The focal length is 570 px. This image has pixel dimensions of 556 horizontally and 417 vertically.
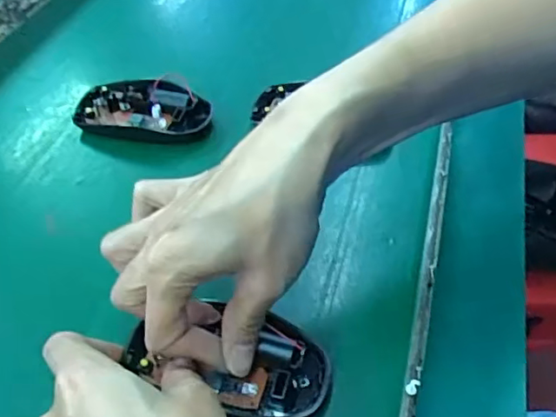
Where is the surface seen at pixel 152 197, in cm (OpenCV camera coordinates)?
(-6.7, -0.6, 30.2)

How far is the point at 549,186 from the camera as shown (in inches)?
25.93

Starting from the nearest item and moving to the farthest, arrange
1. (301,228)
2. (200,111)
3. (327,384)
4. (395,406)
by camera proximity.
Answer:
(301,228) < (327,384) < (395,406) < (200,111)

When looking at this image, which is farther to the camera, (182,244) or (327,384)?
(327,384)

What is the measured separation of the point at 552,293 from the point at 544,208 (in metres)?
0.099

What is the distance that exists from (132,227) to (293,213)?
0.097 meters

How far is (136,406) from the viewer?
0.208 meters

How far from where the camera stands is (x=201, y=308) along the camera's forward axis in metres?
0.291

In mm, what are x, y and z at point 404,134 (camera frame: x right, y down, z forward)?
(59, -35, 267)

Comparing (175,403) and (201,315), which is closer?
(175,403)

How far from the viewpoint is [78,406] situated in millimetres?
210

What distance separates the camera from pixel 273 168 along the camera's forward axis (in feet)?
0.756

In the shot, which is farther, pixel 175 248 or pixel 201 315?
pixel 201 315

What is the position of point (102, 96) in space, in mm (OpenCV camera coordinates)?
(-137, -87, 441)

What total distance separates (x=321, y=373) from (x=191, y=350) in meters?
0.068

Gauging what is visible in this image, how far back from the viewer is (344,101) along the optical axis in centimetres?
23.2

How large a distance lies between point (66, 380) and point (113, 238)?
87mm

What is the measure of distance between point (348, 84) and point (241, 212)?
6.9cm

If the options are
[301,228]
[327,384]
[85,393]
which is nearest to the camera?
[85,393]

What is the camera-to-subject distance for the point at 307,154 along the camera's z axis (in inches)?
9.04

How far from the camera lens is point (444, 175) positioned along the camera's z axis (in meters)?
0.398

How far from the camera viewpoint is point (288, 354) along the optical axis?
28.9cm

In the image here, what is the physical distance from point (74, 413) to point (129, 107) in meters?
0.283
